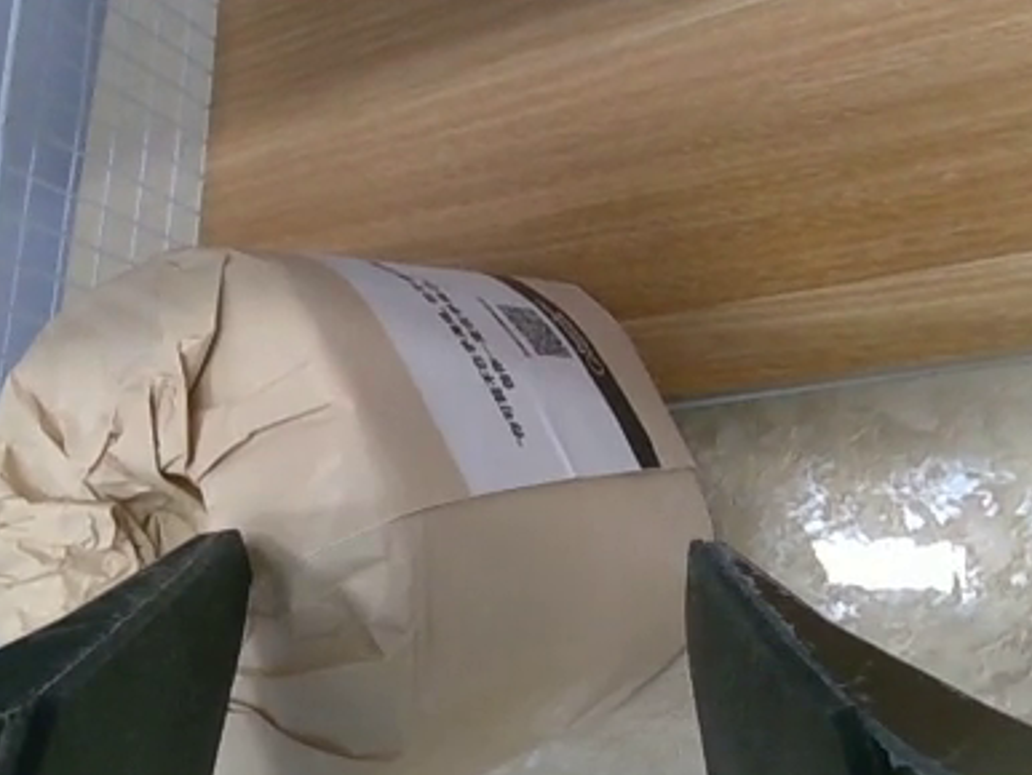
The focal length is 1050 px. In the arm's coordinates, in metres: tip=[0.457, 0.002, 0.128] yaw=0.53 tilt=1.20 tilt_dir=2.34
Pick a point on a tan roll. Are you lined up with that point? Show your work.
Tan roll: at (346, 522)
Going straight down, the gripper lands at: (542, 583)
Gap right in the image ≈ -0.014 m
Gap up in the image ≈ 0.006 m
Image right, in the arm's axes = (cos(yaw), sin(yaw)) = (cos(0.53), sin(0.53)) = (0.863, 0.506)
Image up, in the arm's axes = (-sin(yaw), cos(yaw)) = (-0.506, 0.863)
Move = gap right · image right + gap up · image up = -0.014 · (0.863, 0.506) + 0.006 · (-0.506, 0.863) = (-0.015, -0.002) m
Goal = tip + move = (0.457, 0.002) + (-0.015, -0.002) = (0.442, 0.000) m
Length of the move = √((-0.015)² + (-0.002)²) = 0.015 m
Lined up (within 0.02 m)? 0.015 < 0.02, so yes
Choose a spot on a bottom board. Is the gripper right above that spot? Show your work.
Bottom board: at (771, 68)
Going straight down, the gripper lands at: (542, 583)
Gap right in the image ≈ 0.025 m
Gap up in the image ≈ 0.126 m
Image right, in the arm's axes = (cos(yaw), sin(yaw)) = (cos(0.53), sin(0.53)) = (0.863, 0.506)
Image up, in the arm's axes = (-sin(yaw), cos(yaw)) = (-0.506, 0.863)
Move = gap right · image right + gap up · image up = 0.025 · (0.863, 0.506) + 0.126 · (-0.506, 0.863) = (-0.042, 0.121) m
Goal = tip + move = (0.457, 0.002) + (-0.042, 0.121) = (0.415, 0.123) m
Length of the move = √((-0.042)² + 0.121²) = 0.128 m
Lined up (within 0.02 m)? 0.128 ≥ 0.02, so no
